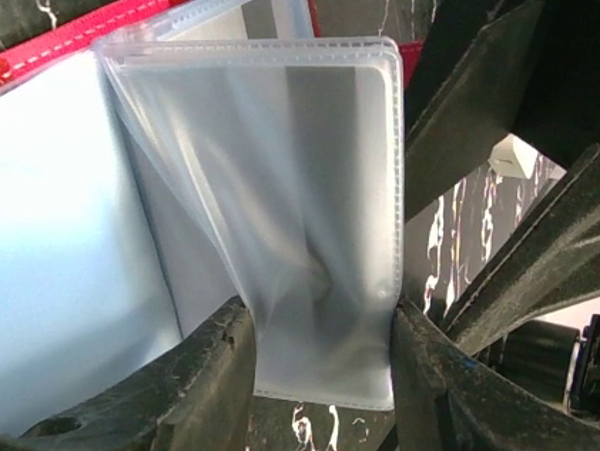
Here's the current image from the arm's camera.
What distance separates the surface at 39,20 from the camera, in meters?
0.12 m

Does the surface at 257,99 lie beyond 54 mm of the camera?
yes

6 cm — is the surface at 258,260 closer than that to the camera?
no

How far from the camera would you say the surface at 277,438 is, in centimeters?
22 cm

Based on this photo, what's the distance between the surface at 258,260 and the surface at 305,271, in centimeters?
1 cm

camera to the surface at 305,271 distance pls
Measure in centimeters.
14 cm

